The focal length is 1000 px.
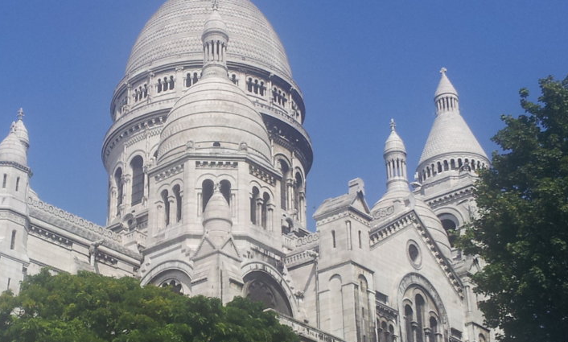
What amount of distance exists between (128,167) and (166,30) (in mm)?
13178

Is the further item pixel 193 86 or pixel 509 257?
pixel 193 86

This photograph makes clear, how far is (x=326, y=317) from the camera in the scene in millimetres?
45989

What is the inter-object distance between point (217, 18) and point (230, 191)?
18.0 m

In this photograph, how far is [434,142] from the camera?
77258 millimetres

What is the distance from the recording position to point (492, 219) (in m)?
29.8

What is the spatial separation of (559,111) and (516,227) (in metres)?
3.80

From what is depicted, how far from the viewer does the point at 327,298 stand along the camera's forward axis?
46437 mm

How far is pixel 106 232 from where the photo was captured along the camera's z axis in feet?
167

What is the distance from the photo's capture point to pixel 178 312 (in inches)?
1195

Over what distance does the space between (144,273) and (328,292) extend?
867 centimetres

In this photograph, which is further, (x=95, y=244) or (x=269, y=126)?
(x=269, y=126)

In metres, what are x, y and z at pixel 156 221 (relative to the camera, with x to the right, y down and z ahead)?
(-6.62, 2.63, 51.60)

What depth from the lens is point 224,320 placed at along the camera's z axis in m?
31.3

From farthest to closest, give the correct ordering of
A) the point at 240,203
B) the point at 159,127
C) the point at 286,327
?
the point at 159,127 → the point at 240,203 → the point at 286,327

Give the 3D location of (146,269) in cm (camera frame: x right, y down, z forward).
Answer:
(-650, 465, 4701)

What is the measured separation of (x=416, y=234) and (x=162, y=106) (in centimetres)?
2187

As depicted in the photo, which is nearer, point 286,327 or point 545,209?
point 545,209

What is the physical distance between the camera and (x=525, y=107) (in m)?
31.1

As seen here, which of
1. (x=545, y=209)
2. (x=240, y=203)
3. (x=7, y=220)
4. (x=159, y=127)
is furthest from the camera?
(x=159, y=127)

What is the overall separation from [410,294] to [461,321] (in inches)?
184

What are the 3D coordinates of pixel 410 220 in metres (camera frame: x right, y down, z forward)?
(6.64, 2.61, 53.65)

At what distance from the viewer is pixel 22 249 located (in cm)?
4246
